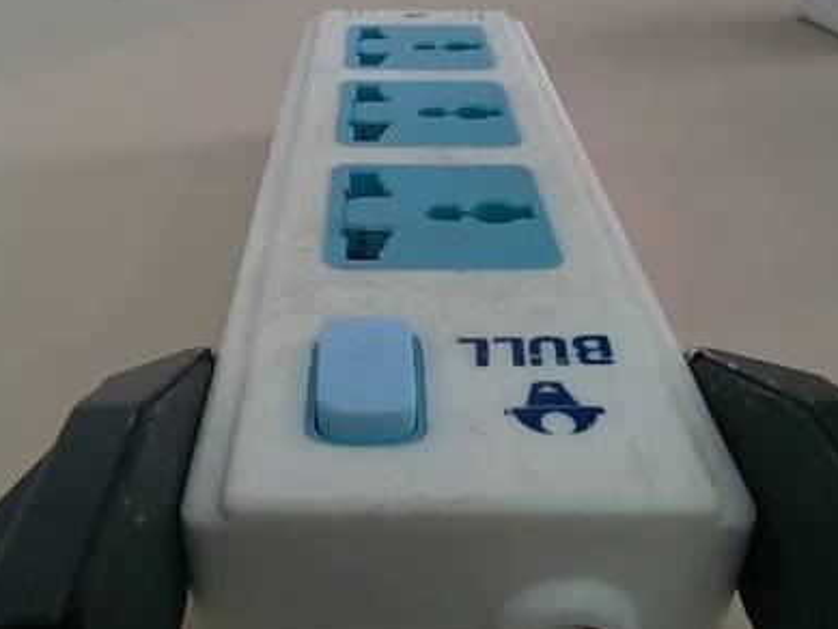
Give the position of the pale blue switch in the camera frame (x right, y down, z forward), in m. [0.000, 0.006, 0.090]
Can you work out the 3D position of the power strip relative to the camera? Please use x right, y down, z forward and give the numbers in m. [0.009, 0.014, 0.083]
